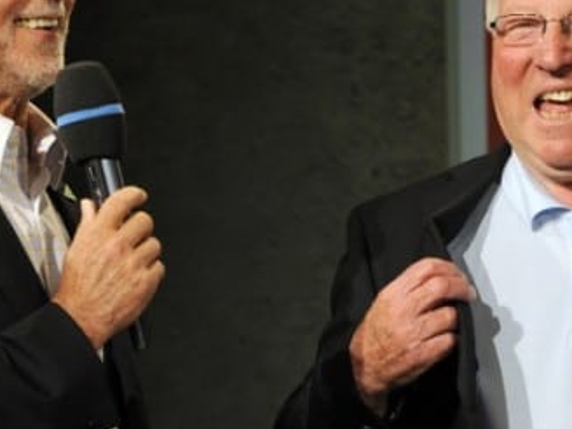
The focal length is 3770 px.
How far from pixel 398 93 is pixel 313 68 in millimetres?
226

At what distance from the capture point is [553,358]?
4665mm

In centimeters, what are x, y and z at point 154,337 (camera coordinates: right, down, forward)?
(-27, 25, 764)

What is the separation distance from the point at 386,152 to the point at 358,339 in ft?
8.85

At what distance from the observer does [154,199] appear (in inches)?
300

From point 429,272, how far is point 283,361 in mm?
2941

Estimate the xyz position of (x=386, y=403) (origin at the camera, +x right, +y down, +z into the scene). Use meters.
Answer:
(0.12, 0.23, 4.68)

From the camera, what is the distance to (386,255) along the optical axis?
4.98 metres

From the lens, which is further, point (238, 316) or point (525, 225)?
point (238, 316)

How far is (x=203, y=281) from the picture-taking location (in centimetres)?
754

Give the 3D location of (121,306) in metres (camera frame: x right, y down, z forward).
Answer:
(-0.18, 0.10, 4.19)

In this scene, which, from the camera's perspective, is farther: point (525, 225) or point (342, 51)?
point (342, 51)

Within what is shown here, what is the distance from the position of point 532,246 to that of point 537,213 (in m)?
0.06

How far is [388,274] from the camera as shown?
4.96 metres

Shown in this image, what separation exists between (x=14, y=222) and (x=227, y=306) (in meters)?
3.00

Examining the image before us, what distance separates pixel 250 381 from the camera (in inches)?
294

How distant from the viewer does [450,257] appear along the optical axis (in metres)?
4.89

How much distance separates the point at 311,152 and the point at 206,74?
0.30 m

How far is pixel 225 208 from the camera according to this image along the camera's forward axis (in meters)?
7.52

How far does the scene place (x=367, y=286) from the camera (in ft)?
16.4

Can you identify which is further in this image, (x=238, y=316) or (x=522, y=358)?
(x=238, y=316)
